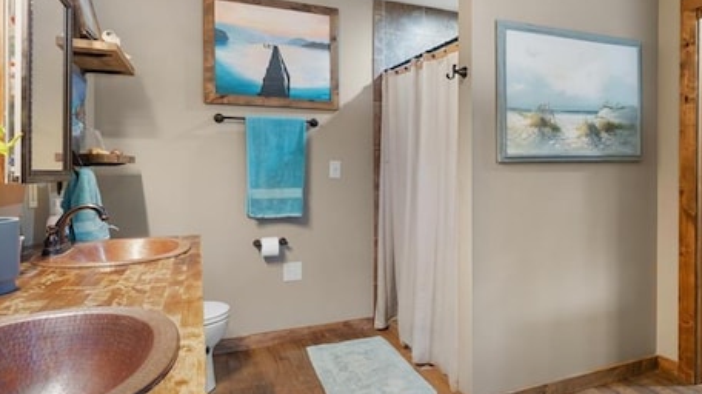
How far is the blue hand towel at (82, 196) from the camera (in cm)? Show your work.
Opposite edges: (74, 169), (92, 241)
Physical size ~ 30.5 cm
Size in the image = sqrt((92 - 74)**2 + (241 - 169)**2) = 74 px
Focal length ~ 460 px
Depth = focal length * physical size / size in the image = 460 * 30.5 / 74 = 189.6 cm
